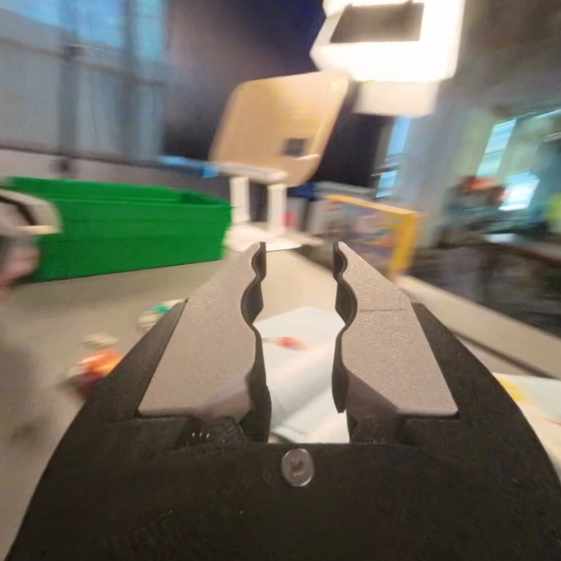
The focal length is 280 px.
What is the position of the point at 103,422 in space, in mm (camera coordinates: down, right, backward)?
(30, -37, -65)

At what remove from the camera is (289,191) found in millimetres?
1766

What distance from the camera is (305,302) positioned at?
420 mm

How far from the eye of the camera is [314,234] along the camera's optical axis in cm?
304.6

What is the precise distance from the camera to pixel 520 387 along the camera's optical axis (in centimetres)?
28.5

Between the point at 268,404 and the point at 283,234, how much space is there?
680 mm

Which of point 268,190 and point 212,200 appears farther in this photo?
point 268,190

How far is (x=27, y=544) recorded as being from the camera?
0.163ft

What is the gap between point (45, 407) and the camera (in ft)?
0.680

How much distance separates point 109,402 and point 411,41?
588mm

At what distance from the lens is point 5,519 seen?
0.148m

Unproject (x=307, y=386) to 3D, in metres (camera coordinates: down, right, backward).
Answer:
(0.087, 0.024, -0.239)

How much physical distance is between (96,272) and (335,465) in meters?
0.441

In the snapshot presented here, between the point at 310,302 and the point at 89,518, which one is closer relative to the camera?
the point at 89,518

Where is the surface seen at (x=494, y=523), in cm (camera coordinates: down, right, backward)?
(3.7, 3.3, -4.3)

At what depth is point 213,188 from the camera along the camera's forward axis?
309.3cm

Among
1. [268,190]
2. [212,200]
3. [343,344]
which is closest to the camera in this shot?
[343,344]

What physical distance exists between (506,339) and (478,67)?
5.016 metres

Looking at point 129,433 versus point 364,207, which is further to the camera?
point 364,207

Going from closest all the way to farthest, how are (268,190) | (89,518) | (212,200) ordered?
(89,518) → (212,200) → (268,190)

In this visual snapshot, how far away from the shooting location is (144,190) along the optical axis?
590 mm

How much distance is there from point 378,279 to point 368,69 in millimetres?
684

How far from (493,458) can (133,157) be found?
3.124 meters
